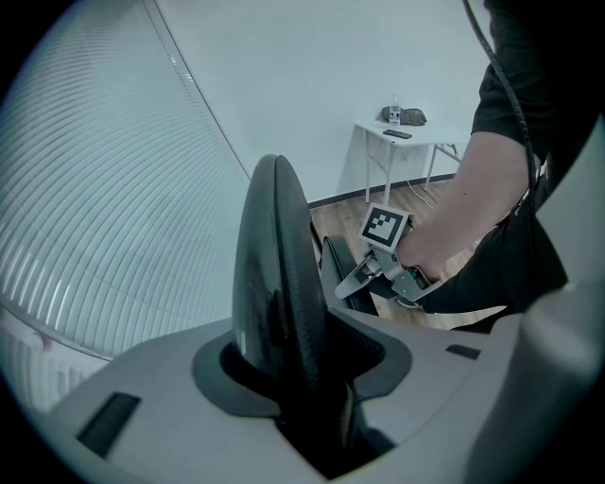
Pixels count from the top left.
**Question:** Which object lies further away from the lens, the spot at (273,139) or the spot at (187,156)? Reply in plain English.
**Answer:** Farther: the spot at (273,139)

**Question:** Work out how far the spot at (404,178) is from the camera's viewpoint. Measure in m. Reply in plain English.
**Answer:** That's 1.390m.

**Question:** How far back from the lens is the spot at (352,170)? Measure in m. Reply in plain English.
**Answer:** I'd say 1.302m.

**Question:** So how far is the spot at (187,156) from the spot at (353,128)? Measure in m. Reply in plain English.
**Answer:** It's about 1.227m.

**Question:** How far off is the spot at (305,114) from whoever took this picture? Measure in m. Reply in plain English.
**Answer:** Roughly 0.902m.

